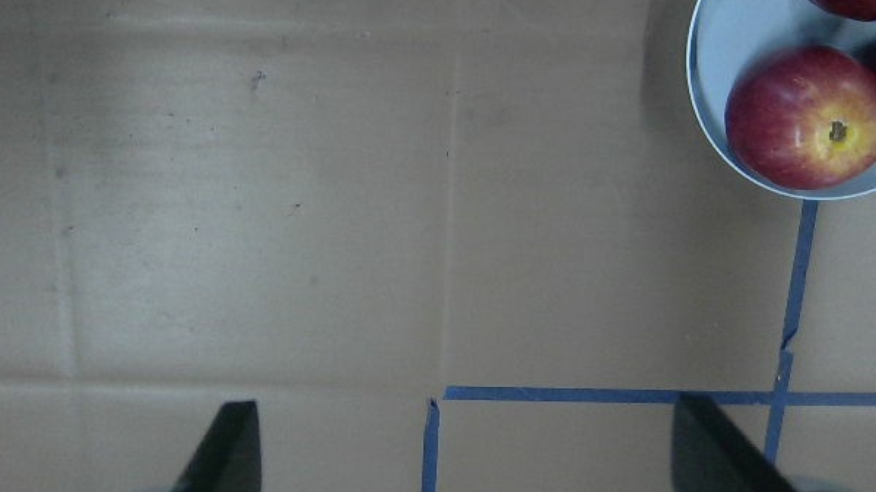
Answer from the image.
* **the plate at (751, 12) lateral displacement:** right: 7in
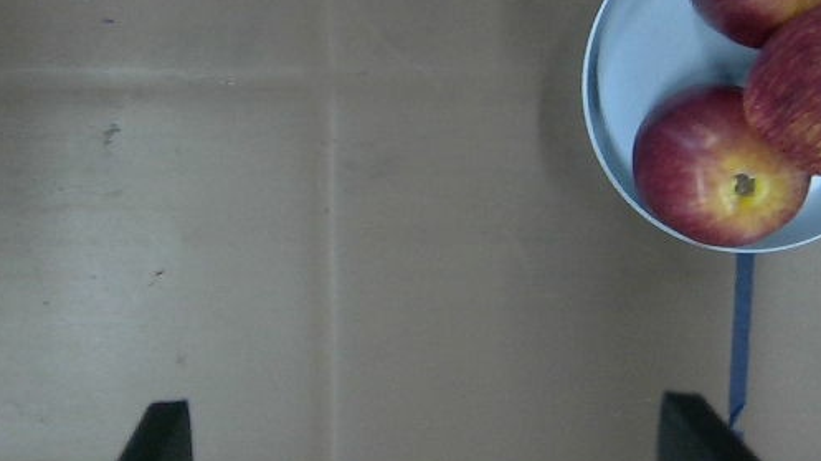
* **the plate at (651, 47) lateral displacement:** right: 6in
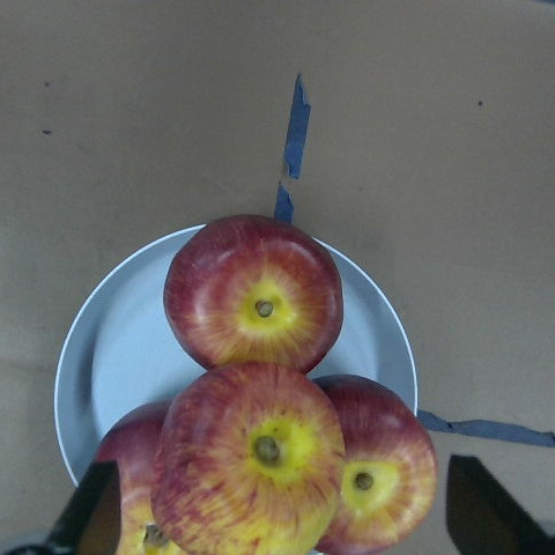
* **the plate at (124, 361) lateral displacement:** left: 3in
